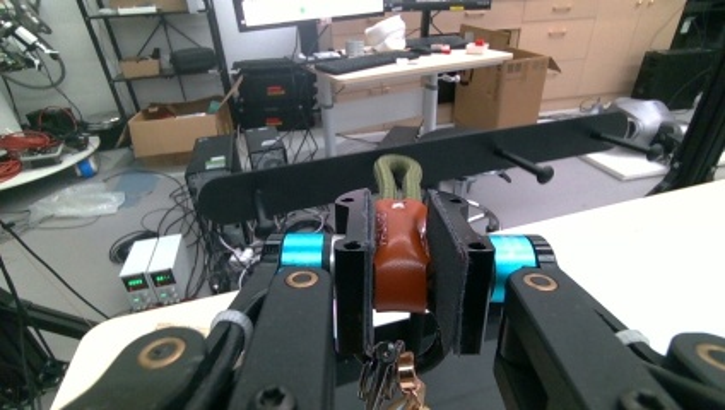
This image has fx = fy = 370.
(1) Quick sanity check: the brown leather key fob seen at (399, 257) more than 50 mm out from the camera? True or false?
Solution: true
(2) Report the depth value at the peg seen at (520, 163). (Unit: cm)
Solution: It's roughly 19.0 cm from the lens.
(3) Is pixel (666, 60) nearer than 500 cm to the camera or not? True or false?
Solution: true
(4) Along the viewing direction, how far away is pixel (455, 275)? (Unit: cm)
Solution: 7.7 cm.
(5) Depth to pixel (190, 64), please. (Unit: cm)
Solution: I'd estimate 246.5 cm.
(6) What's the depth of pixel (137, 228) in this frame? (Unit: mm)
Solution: Around 1709 mm.
